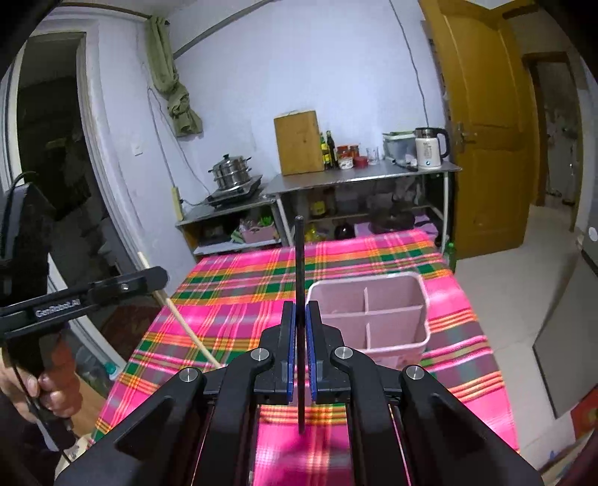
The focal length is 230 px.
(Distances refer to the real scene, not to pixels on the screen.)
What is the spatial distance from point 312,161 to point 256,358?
1592mm

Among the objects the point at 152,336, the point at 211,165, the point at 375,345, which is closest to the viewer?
the point at 375,345

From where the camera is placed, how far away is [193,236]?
61.34 inches

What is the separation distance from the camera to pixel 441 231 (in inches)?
50.92

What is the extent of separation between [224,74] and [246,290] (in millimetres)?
1659

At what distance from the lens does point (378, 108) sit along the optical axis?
4.321 ft

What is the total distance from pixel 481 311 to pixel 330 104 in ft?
5.476

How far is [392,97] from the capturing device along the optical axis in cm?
125.0

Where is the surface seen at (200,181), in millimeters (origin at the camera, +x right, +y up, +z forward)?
(-797, 572, 1713)

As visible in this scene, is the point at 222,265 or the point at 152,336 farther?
the point at 222,265

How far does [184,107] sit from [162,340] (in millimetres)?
1678

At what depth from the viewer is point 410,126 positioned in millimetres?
1336

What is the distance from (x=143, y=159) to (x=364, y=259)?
55.43 inches

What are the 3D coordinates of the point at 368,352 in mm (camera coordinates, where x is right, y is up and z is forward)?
(79, -113, 232)

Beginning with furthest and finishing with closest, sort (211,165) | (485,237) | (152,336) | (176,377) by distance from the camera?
(211,165) → (485,237) → (152,336) → (176,377)

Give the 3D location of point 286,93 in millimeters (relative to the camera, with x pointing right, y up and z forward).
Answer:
(-79, 1125, 1357)

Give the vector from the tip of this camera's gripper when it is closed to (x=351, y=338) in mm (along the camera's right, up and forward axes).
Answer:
(72, -82, 164)

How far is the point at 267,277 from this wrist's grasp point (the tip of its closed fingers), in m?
0.486

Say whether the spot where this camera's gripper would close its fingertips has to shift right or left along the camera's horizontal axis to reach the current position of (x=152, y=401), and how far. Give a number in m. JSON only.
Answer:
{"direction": "left", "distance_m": 0.046}

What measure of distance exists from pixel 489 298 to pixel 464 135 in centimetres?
102.2

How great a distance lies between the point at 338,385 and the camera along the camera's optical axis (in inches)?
2.67

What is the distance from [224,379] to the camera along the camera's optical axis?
65 millimetres

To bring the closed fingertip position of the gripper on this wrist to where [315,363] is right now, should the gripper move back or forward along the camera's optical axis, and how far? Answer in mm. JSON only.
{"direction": "back", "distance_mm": 52}

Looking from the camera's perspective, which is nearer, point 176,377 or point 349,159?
point 176,377

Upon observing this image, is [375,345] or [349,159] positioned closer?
[375,345]

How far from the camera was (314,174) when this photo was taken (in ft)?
4.877

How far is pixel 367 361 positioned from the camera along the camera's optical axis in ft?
0.244
